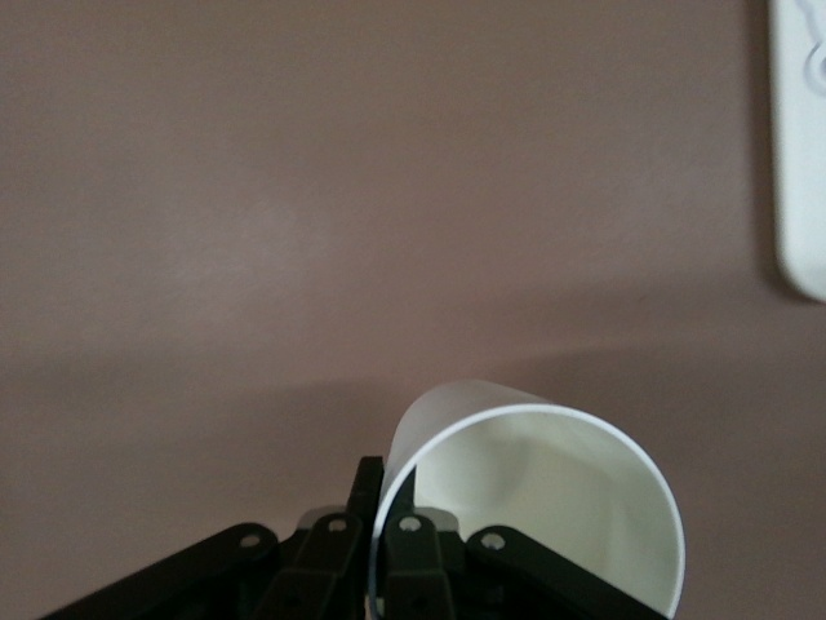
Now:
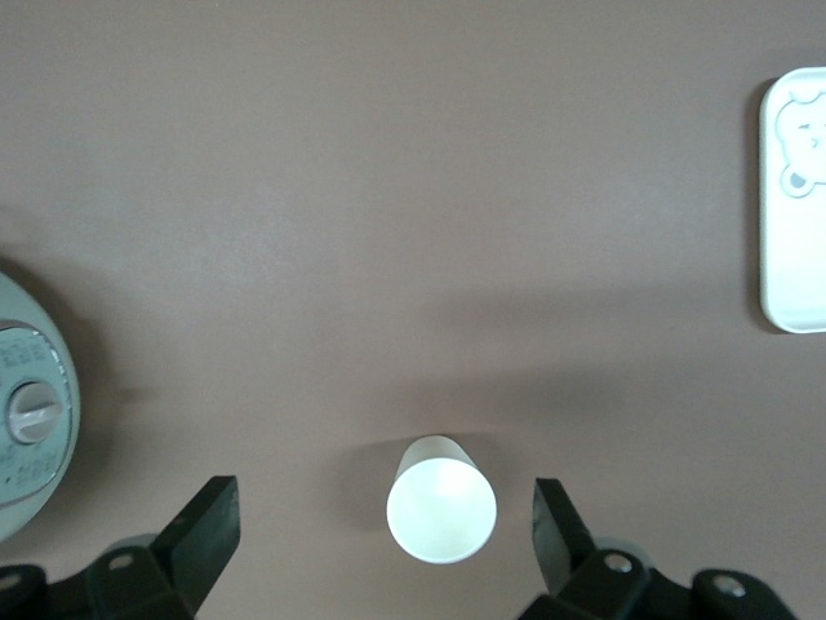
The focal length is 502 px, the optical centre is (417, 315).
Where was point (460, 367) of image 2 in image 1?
[330, 360]
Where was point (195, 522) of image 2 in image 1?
on the gripper
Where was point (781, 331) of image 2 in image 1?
[806, 300]
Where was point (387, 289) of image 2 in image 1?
[226, 255]
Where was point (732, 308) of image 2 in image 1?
[732, 268]
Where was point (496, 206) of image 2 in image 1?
[370, 131]
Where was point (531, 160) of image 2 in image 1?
[418, 64]
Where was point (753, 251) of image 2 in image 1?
[762, 182]
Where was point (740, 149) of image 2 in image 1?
[737, 27]
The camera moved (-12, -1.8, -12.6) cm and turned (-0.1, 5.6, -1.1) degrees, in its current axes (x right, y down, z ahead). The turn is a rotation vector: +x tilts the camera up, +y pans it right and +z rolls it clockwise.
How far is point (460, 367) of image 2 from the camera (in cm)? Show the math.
In image 1: (330, 360)
Lens distortion: small
With the camera's turn undone = (330, 360) rotated by (0.1, -5.6, 1.1) degrees = (278, 358)
Shift in x = 278 − 460 = -182 px
Pixels from centre = 278 − 417 = -139 px
Depth = (focal length × move right − pixels from centre × move ahead) ÷ shift = (502 × (-12) − (-139) × (-12.6)) ÷ (-182) = (-6024 − 1751.4) ÷ (-182) = -7775.4 ÷ (-182) = 42.7 cm
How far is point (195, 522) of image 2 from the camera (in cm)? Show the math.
In image 1: it moves with the camera, so can't triangulate
Estimated depth ≈ 12.2 cm
